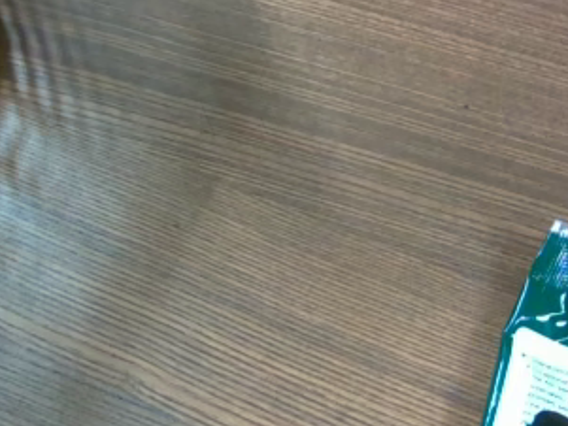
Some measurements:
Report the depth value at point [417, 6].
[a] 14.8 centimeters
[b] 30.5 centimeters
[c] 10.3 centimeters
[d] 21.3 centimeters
b
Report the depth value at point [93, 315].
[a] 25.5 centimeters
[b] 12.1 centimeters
a
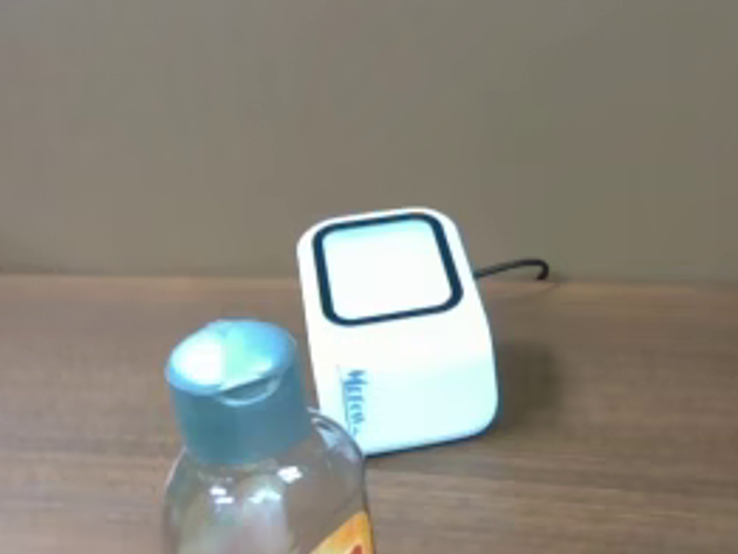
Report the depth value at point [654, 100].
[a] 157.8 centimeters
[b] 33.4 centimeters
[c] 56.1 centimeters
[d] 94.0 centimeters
c
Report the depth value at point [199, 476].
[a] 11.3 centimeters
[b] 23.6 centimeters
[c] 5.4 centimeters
b
